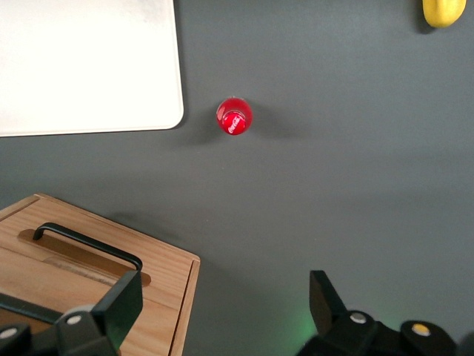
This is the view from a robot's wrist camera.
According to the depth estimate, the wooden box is 0.395m from the camera.
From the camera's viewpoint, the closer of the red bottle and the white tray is the red bottle.
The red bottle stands 0.183m high.
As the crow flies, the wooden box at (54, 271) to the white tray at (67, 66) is 0.330m.
